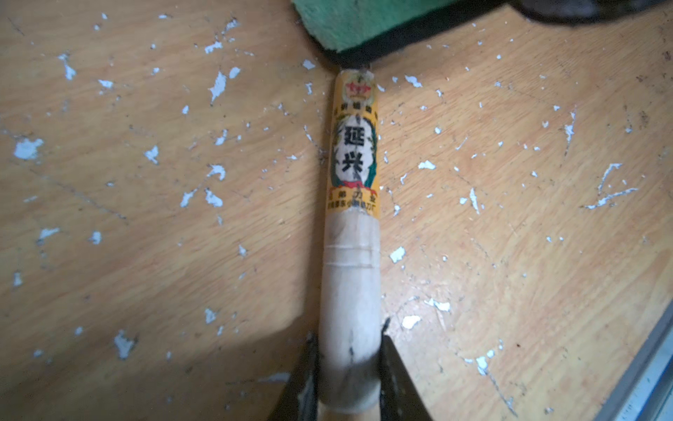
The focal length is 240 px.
> Q: fingertip offset to the yellow label at <353, 145> in gripper frame, in centimeters?
0.4 centimeters to the right, 6.7 centimeters up and 4.1 centimeters forward in the gripper frame.
